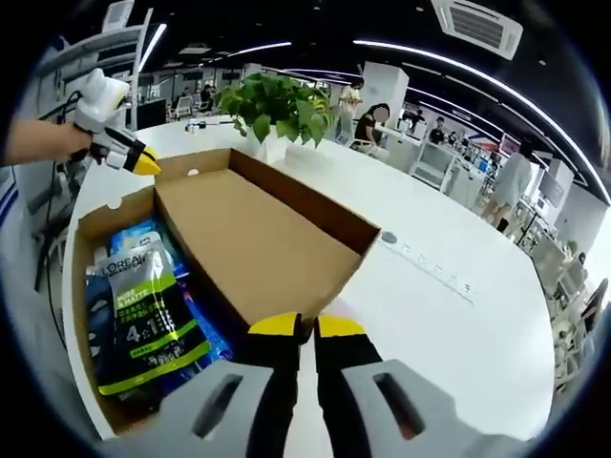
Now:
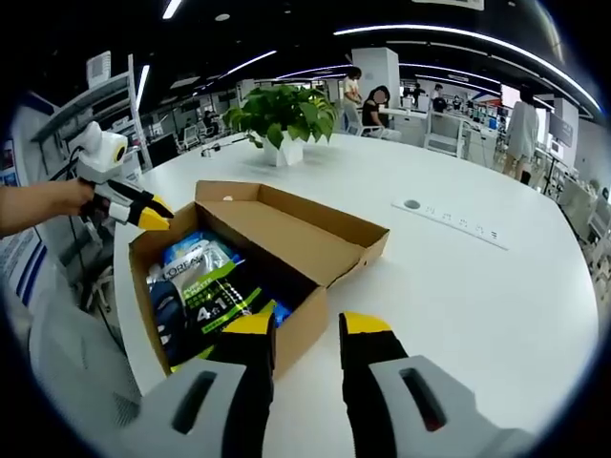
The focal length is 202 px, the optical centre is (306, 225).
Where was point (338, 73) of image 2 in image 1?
[345, 81]
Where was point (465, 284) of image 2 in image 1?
[427, 340]
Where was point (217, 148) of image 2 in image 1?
[202, 125]
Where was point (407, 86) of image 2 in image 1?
[408, 110]
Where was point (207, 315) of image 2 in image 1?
[136, 337]
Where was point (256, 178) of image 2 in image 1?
hidden
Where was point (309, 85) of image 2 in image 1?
[313, 84]
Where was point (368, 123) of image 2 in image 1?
[361, 136]
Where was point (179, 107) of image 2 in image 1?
[182, 74]
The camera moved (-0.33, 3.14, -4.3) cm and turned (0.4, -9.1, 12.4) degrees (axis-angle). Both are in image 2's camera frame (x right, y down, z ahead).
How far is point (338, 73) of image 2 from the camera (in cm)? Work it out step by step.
In image 1: (345, 81)
Lens distortion: too large to triangulate
Depth by eye ≈ 470.4 cm
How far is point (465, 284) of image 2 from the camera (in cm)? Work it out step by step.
In image 1: (427, 340)
Lens distortion: too large to triangulate
Depth by eye ≈ 22.2 cm
